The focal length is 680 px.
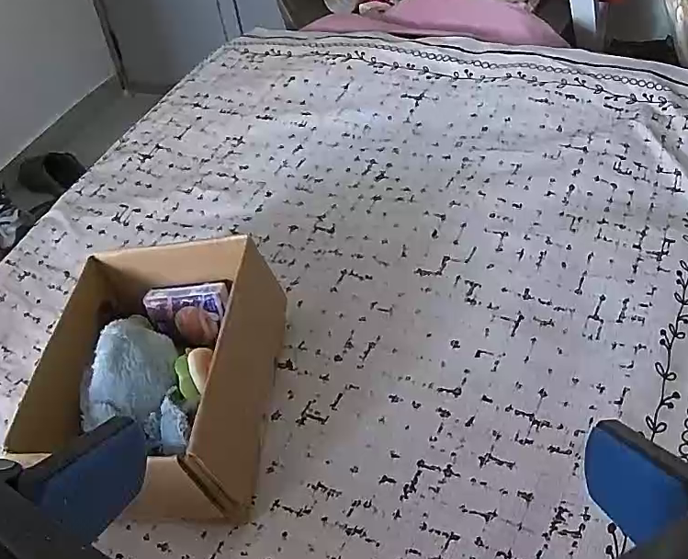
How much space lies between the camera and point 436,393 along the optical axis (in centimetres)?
48.8

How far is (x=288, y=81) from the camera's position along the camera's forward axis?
0.862 metres

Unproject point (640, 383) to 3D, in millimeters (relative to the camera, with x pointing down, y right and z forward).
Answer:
(77, 215, 463)

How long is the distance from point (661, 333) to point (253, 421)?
0.313 m

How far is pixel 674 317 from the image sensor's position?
49.7cm

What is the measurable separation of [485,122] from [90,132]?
4.640ft

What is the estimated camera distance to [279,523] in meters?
0.435

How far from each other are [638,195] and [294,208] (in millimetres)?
336

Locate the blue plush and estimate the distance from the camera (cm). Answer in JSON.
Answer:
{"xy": [126, 364], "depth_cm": 47.3}

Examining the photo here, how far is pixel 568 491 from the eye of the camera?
417 mm

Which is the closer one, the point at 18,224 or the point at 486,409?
the point at 486,409

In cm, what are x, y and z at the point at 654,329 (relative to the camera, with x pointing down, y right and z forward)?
(4.0, 24.0, 49.3)

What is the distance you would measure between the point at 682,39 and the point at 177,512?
1.052 metres

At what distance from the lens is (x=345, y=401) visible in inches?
19.67

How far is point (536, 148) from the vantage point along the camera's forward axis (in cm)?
67.5

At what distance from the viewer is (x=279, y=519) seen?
0.438 m

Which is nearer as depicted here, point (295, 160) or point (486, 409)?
point (486, 409)

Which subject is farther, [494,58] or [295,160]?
[494,58]

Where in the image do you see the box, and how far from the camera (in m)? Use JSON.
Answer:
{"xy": [242, 377], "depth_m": 0.460}
